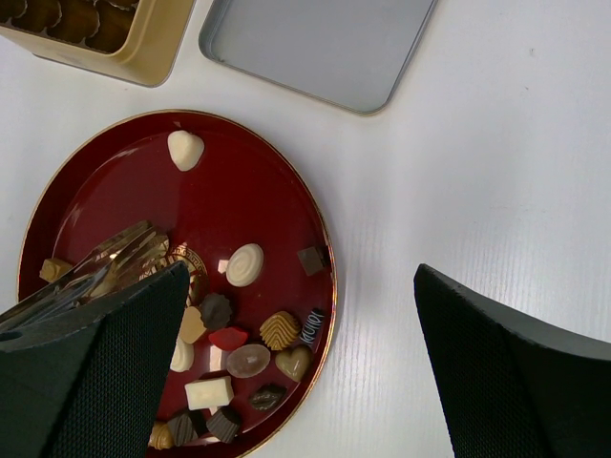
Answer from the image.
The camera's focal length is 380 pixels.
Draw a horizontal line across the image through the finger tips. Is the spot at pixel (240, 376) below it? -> yes
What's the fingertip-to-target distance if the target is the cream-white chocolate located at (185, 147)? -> 22.0cm
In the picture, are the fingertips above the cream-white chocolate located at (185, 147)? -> no
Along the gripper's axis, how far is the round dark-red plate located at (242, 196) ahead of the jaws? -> 14.6cm
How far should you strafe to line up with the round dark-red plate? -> 5.3cm to the left
